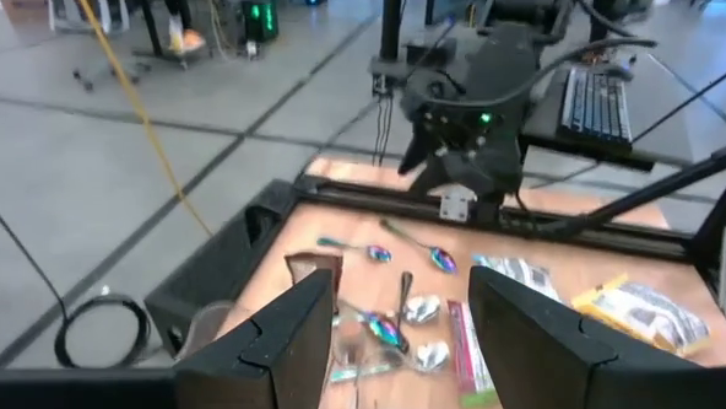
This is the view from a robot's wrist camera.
what is distance of the spot at column 122, row 162 to the camera Answer: 2.56 metres
how much behind the spot at column 272, row 226 is the spot at column 17, row 96 Answer: 2.63 metres
What is the distance between the spot at column 1, row 112 and the spot at column 307, row 122, measured point to point? Answer: 2.43 metres
